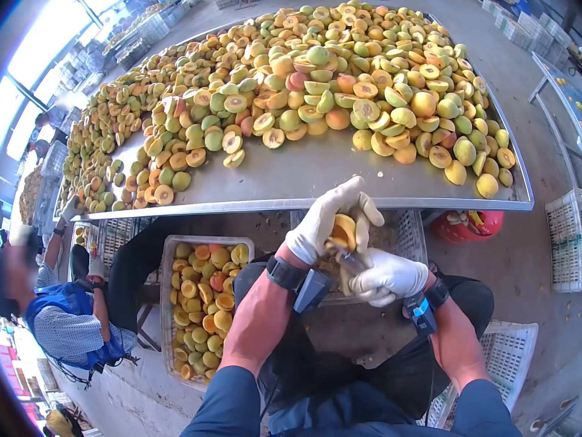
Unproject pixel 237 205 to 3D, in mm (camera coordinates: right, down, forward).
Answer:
(-117, -29, 477)

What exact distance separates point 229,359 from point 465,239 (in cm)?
76.0

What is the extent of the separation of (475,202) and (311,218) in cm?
36.4

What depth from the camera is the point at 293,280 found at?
313mm

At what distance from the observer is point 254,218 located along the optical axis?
0.931m

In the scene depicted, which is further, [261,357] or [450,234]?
[450,234]

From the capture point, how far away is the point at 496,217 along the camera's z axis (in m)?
0.453

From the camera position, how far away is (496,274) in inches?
25.00

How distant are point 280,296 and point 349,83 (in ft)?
1.591

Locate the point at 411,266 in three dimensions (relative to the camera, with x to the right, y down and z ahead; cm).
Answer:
(17.2, 6.8, 28.1)

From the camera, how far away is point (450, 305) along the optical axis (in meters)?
0.261

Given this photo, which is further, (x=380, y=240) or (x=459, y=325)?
(x=380, y=240)

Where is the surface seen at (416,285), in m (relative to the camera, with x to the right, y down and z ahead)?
(0.184, 0.098, 0.281)

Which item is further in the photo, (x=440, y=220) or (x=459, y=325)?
(x=440, y=220)

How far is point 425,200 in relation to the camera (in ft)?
1.233

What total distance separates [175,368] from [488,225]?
1.144 meters

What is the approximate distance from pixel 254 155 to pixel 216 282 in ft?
1.249

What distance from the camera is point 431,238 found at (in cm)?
71.3

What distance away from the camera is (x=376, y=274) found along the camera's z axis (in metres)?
0.280

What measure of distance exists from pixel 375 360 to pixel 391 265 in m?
0.640

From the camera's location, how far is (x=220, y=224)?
97.6cm
